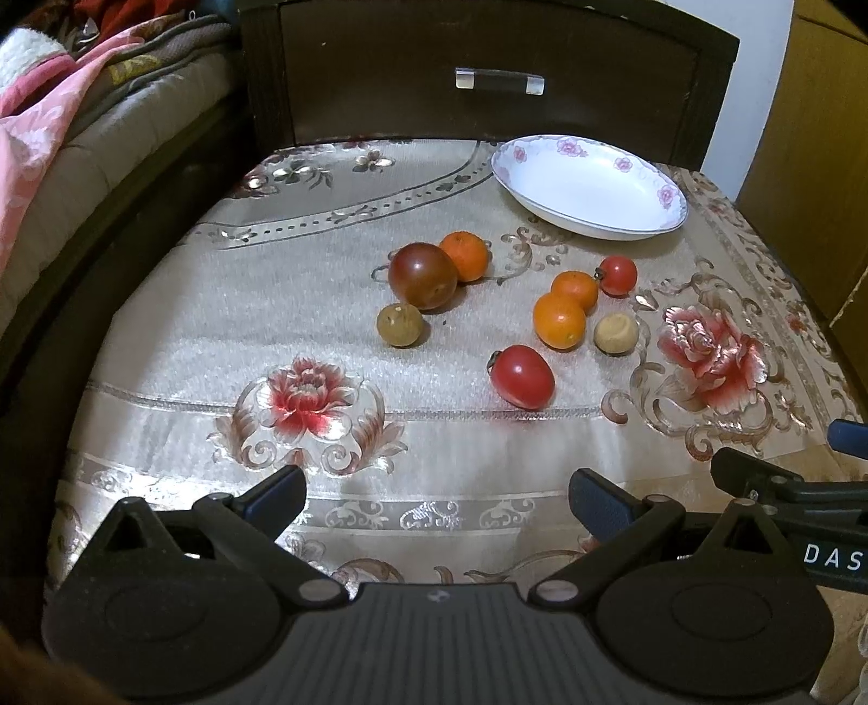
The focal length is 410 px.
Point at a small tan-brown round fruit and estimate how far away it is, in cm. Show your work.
Location: (399, 321)
Edge pixels: (376, 324), (423, 324)
Size in pixels = 423 - 376 = 47 px
Actual size ≈ 2.6 cm
Distance = focal length · actual size / size in pixels = 410 · 2.6 / 47 = 22.7 cm
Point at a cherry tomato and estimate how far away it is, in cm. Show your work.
Location: (522, 378)
Edge pixels: (509, 346), (535, 410)
Size in pixels = √((535 - 509)² + (410 - 346)²) = 69 px
Actual size ≈ 3.5 cm
Distance = focal length · actual size / size in pixels = 410 · 3.5 / 69 = 20.8 cm
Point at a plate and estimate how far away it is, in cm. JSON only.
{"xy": [589, 187], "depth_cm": 33.8}
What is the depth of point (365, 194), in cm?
33.1
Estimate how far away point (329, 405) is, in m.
0.21
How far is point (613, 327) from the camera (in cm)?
22.2
